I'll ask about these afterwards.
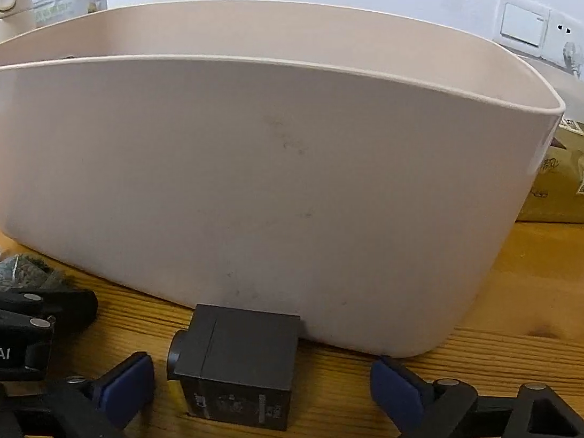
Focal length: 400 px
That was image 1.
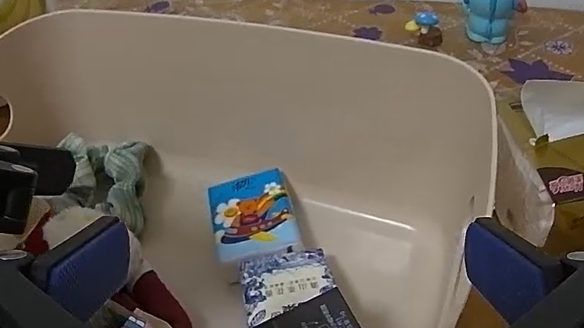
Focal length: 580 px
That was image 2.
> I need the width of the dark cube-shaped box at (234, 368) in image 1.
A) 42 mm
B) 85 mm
A
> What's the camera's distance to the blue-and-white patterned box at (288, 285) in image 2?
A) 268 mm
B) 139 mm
A
